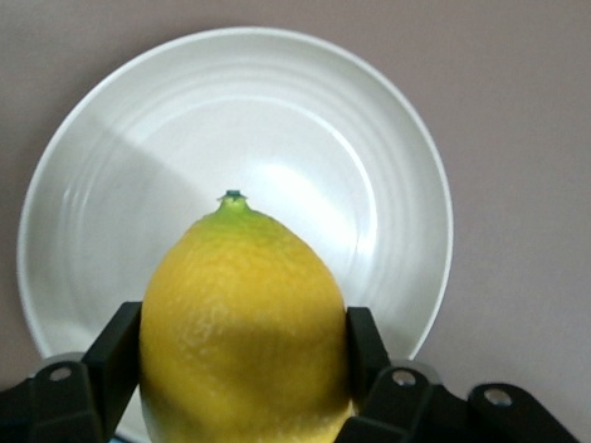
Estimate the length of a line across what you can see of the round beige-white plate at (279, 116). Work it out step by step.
Actual size: about 19.2 cm
Edge pixels: (28, 192), (448, 193)
Apparent size = sqrt((448 - 28)^2 + (193 - 192)^2) = 420 px
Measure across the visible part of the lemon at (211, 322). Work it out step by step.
Actual size: about 5.6 cm
Edge pixels: (141, 322), (343, 322)
Apparent size = 343 - 141 = 202 px
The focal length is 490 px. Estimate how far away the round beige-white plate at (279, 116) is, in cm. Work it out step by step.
Depth = focal length * actual size / apparent size = 490 * 19.2 / 420 = 22.4 cm
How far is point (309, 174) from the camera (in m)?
0.245
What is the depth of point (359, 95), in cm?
23.6
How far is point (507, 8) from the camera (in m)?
0.273
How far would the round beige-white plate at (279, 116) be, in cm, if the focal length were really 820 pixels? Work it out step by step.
Depth = focal length * actual size / apparent size = 820 * 19.2 / 420 = 37.5 cm
